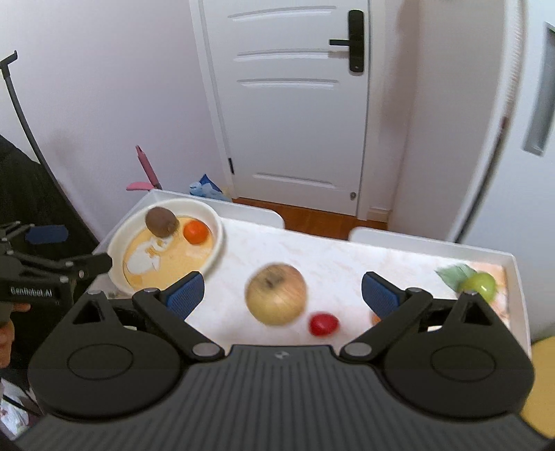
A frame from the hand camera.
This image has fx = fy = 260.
gripper opening for the apple near column 276, row 293 (centimeters): 7
3D dist the apple near column 276, row 293 to the cherry tomato near column 323, row 324 (centimeters): 7
estimated depth of the apple near column 276, row 293 (centimeters): 27
the green fruit near column 480, row 284 depth (from camera) (centimeters): 25
